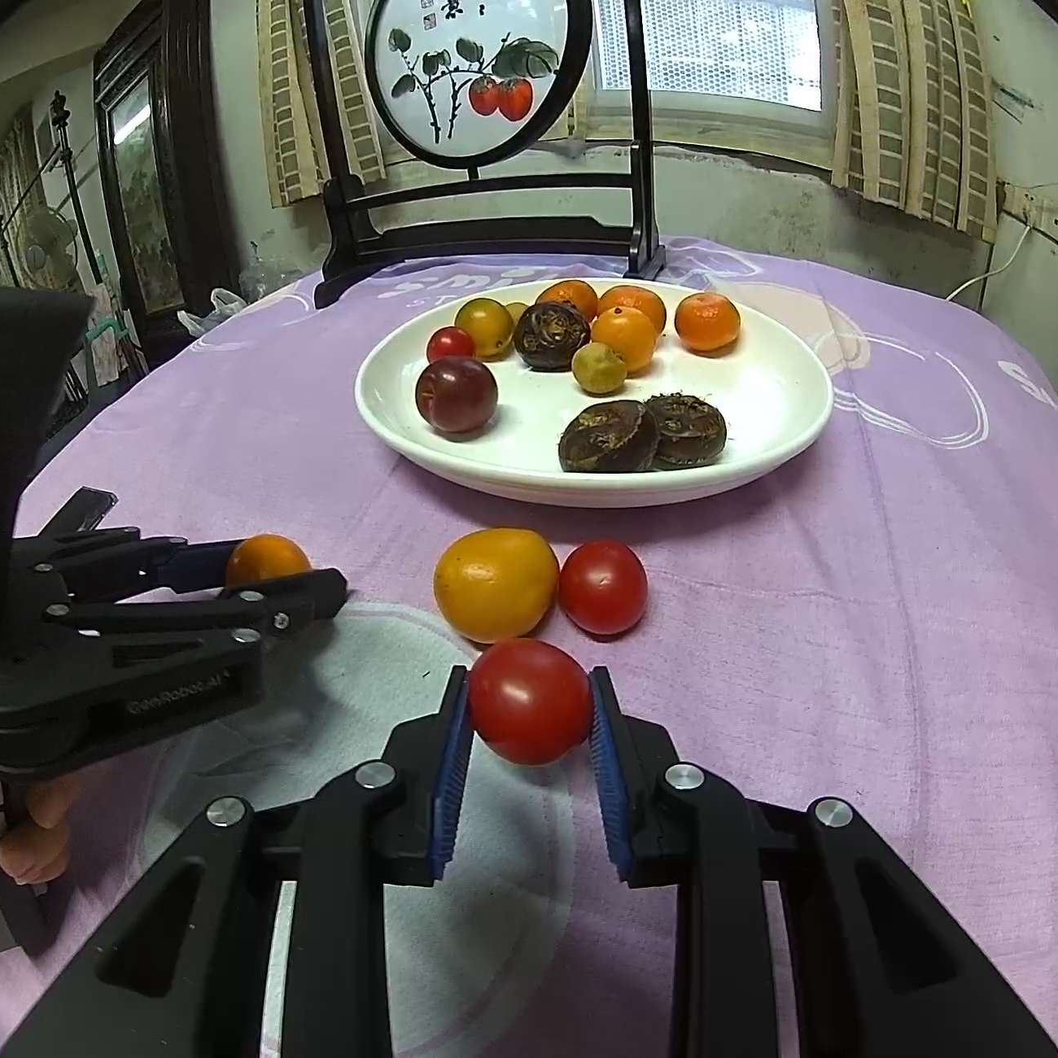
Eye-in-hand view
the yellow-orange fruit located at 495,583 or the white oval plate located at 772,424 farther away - The white oval plate.
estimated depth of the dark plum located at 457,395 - 8.7 inches.
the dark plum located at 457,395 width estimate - 1.5 inches.
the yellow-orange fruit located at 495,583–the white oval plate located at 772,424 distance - 6.8 inches.
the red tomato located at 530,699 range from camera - 4.1 inches.
